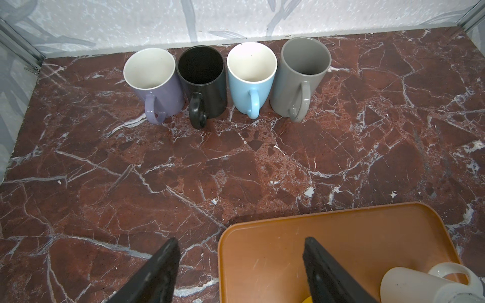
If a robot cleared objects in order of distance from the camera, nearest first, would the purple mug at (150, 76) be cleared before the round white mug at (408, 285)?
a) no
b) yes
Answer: a)
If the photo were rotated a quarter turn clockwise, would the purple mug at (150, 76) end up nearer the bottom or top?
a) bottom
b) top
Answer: b)
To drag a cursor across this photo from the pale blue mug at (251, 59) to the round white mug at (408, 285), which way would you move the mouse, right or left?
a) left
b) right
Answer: b)
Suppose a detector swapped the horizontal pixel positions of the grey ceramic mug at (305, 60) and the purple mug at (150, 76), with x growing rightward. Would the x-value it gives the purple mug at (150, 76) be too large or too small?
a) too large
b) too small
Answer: a)
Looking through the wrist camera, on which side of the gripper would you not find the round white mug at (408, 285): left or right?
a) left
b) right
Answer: a)
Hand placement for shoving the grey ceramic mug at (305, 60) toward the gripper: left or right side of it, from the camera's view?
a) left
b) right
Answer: b)
